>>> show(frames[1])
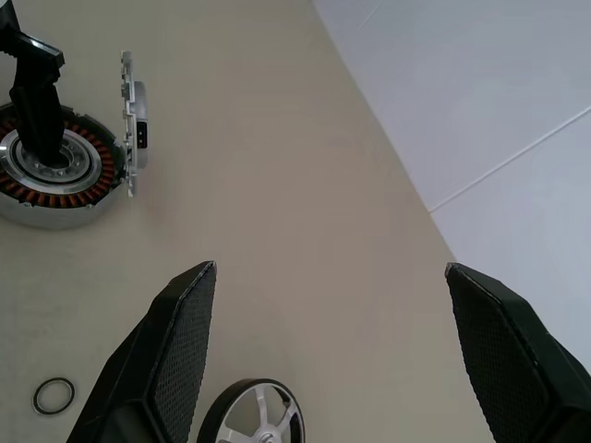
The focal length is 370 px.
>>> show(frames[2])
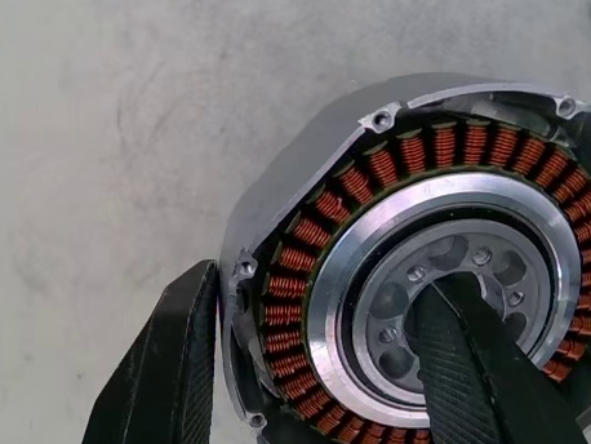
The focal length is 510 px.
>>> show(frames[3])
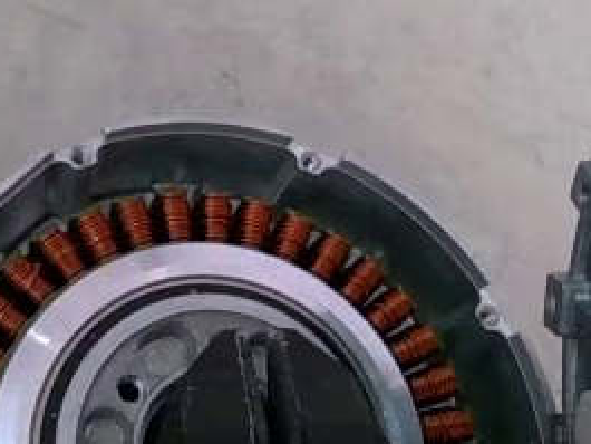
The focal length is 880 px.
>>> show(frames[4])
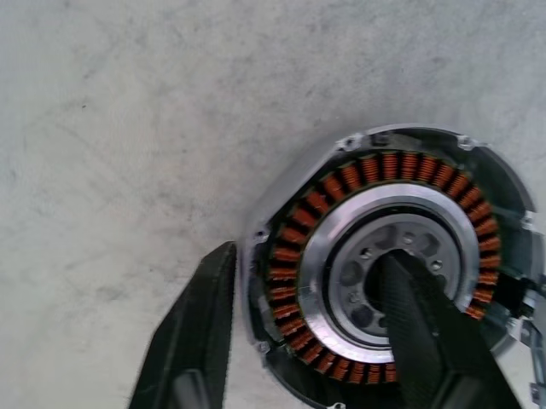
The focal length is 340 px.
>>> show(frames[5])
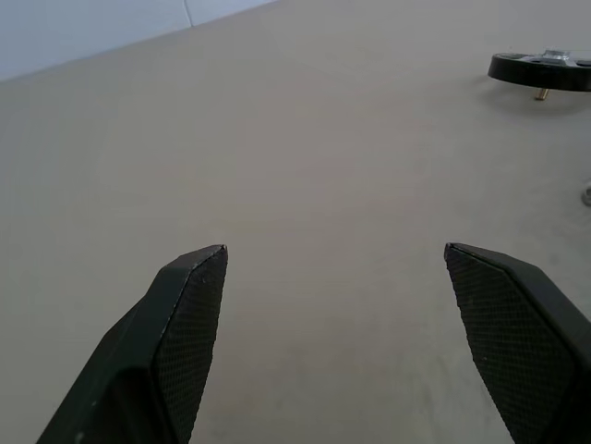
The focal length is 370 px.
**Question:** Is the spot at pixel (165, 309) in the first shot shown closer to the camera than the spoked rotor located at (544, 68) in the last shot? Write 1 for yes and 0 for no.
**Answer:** 1

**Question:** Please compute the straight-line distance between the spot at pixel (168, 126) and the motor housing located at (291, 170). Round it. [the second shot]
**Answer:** 2 inches

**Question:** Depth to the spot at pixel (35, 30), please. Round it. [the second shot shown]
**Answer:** 5 inches

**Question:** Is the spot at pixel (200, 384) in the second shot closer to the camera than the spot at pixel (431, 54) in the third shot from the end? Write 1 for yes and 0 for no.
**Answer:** 1

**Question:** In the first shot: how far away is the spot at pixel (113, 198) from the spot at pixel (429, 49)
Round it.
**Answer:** 22 inches

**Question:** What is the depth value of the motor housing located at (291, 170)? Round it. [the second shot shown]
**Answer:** 4 inches

